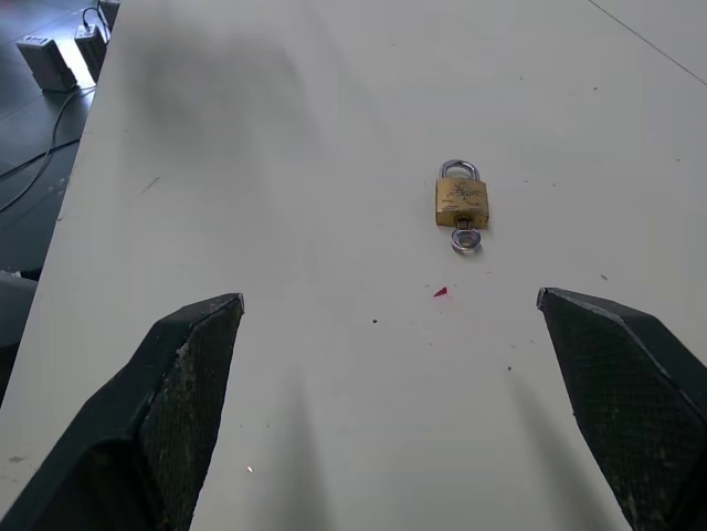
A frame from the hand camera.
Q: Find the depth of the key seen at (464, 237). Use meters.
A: Close to 0.202 m.
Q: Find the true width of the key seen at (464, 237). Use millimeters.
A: roughly 12 mm
